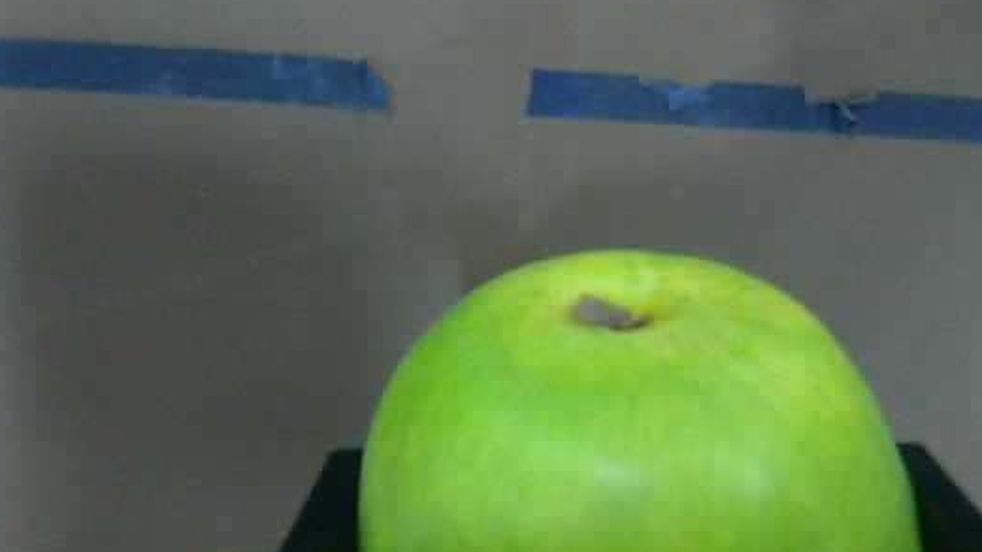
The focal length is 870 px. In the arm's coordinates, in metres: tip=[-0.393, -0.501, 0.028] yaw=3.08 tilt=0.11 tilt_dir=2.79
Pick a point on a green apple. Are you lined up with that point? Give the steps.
Green apple: pixel (626, 428)
Spot straight below the gripper: (621, 471)
Offset right in the picture ≈ -0.003 m
Offset up in the picture ≈ 0.021 m
Picture right, in the arm's axes = (cos(yaw), sin(yaw)) = (cos(3.08), sin(3.08)) = (-0.998, 0.062)
Picture up, in the arm's axes = (-sin(yaw), cos(yaw)) = (-0.062, -0.998)
Move = offset right × picture right + offset up × picture up = -0.003 × (-0.998, 0.062) + 0.021 × (-0.062, -0.998) = (0.002, -0.021) m
Goal = tip + move = (-0.393, -0.501) + (0.002, -0.021) = (-0.391, -0.522) m
Length of the move = √(0.002² + (-0.021)²) = 0.021 m
Lined up (within 0.02 m)? 0.021 ≥ 0.02, so no
